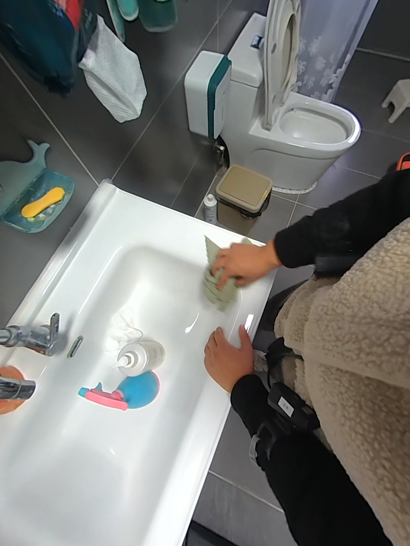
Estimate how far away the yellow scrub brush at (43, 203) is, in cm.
39.8
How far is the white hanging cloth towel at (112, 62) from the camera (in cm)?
36.3
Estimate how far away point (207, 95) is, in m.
0.755
